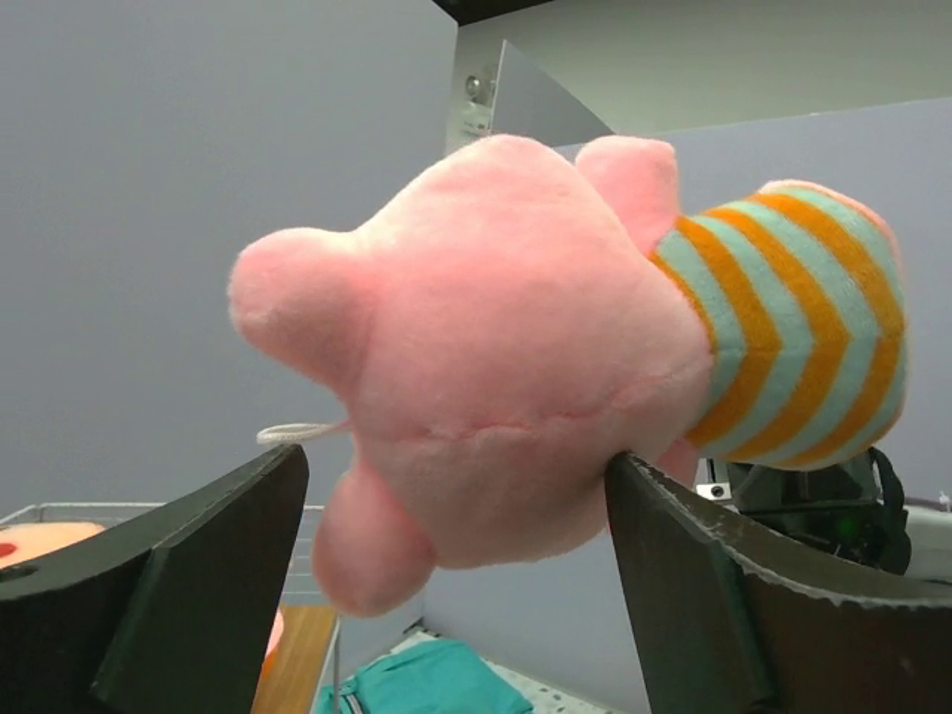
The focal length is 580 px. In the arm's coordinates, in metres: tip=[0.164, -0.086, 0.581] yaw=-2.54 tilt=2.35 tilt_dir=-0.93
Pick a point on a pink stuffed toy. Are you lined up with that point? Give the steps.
Pink stuffed toy: pixel (530, 320)
Where the gripper would land if lowered vertically: (453, 457)
Gap right in the picture: about 0.015 m
Gap up in the picture: about -0.020 m, after correcting for the viewing angle (in raw pixels, the point is above the landing spot)
Picture right, in the arm's axes = (cos(yaw), sin(yaw)) = (cos(-2.54), sin(-2.54)) = (-0.824, -0.566)
Picture up, in the arm's axes = (-sin(yaw), cos(yaw)) = (0.566, -0.824)
Move = gap right * picture right + gap up * picture up = 0.015 * (-0.824, -0.566) + (-0.020) * (0.566, -0.824) = (-0.024, 0.008) m
Target = tip + move = (0.164, -0.086) + (-0.024, 0.008) = (0.140, -0.078) m
Length of the move = sqrt((-0.024)^2 + 0.008^2) = 0.025 m
Lined up (within 0.02 m)? 0.025 >= 0.02, so no
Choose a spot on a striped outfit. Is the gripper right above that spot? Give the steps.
Striped outfit: pixel (789, 274)
Where the gripper would land if lowered vertically: (453, 457)
Gap right in the picture: about 0.087 m
Gap up in the picture: about 0.009 m
Picture right, in the arm's axes = (cos(yaw), sin(yaw)) = (cos(-2.54), sin(-2.54)) = (-0.824, -0.566)
Picture up, in the arm's axes = (-sin(yaw), cos(yaw)) = (0.566, -0.824)
Move = gap right * picture right + gap up * picture up = 0.087 * (-0.824, -0.566) + 0.009 * (0.566, -0.824) = (-0.067, -0.057) m
Target = tip + move = (0.164, -0.086) + (-0.067, -0.057) = (0.097, -0.143) m
Length of the move = sqrt((-0.067)^2 + (-0.057)^2) = 0.088 m
Lined up (within 0.02 m)? 0.088 >= 0.02, so no
